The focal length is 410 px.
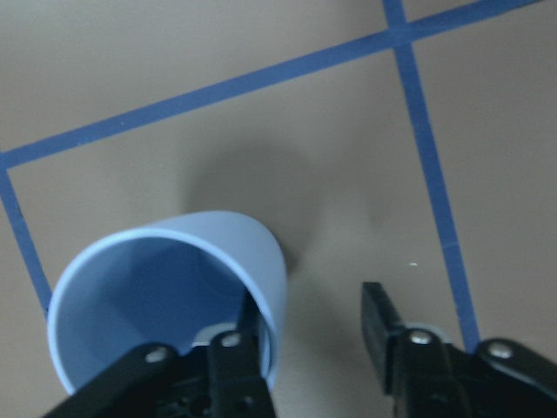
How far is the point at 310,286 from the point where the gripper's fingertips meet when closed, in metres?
0.08

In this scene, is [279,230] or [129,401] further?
[279,230]

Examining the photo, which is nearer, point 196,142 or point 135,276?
point 135,276

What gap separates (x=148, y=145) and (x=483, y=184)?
0.18 m

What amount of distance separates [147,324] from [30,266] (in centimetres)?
10.6

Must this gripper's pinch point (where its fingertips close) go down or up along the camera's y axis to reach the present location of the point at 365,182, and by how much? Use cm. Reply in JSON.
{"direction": "up", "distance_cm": 5.3}

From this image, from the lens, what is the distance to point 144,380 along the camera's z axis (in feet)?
0.31

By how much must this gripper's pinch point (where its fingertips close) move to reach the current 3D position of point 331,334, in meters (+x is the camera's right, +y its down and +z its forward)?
(0.015, 0.036, 0.081)

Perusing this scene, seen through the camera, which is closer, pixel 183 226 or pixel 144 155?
pixel 183 226

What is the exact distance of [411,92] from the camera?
21.5 cm

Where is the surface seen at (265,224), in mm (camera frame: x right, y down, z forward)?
(-12, 9, 232)

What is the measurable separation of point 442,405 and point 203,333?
69 mm

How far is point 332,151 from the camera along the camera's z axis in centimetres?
22.2

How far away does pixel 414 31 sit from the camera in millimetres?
210

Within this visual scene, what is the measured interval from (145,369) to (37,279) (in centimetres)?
18.8

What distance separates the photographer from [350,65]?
0.703ft

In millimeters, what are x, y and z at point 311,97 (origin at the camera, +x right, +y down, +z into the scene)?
(14, -59, 218)

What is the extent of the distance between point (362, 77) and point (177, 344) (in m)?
0.16

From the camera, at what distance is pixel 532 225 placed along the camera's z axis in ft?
0.73

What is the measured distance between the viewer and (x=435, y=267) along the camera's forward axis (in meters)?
0.23

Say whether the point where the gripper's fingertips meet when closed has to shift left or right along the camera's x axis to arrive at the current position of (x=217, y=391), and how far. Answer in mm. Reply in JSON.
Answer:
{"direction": "left", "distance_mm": 26}

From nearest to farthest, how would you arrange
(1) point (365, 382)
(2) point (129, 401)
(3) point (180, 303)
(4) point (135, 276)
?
(2) point (129, 401)
(4) point (135, 276)
(3) point (180, 303)
(1) point (365, 382)

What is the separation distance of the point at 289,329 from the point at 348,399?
57 millimetres

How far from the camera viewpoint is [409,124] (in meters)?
0.22

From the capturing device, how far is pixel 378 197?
22.5 centimetres

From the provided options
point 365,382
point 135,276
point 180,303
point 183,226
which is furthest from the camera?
point 365,382

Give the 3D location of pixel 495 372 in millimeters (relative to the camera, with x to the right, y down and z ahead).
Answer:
(50, 40, 98)
